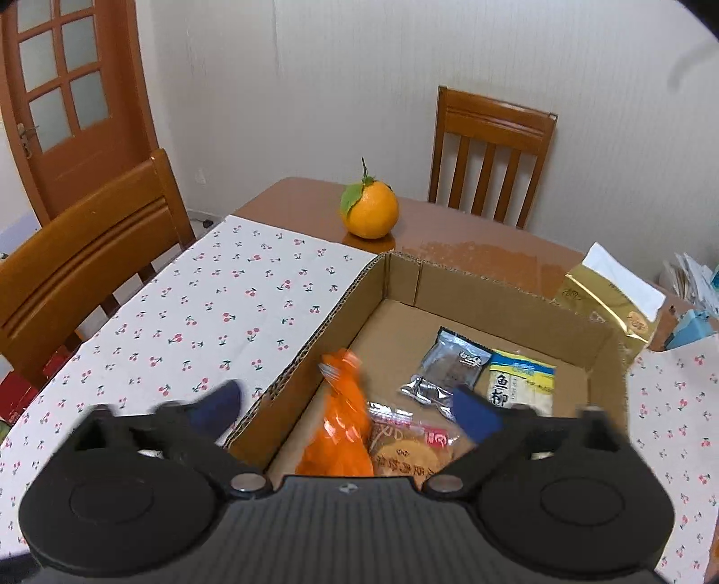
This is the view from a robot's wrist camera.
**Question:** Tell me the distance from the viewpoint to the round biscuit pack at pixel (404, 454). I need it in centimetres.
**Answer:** ~21.1cm

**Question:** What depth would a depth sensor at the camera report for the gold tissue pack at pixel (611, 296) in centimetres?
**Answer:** ~29.1cm

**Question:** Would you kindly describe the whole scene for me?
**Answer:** The photo shows an indoor room with a wooden table, wooden chairs and pale walls, with a wooden door with glass panes at the upper left. Several small packets and a fruit with a leaf are among the things on view. A dark gripper with two rounded parts reaches in from the bottom edge.

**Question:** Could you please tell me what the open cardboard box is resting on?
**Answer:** The open cardboard box is resting on a table partly covered with a floral-print cloth.

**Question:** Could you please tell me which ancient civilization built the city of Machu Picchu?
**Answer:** Machu Picchu was built by the Inca civilization in the 15th century.

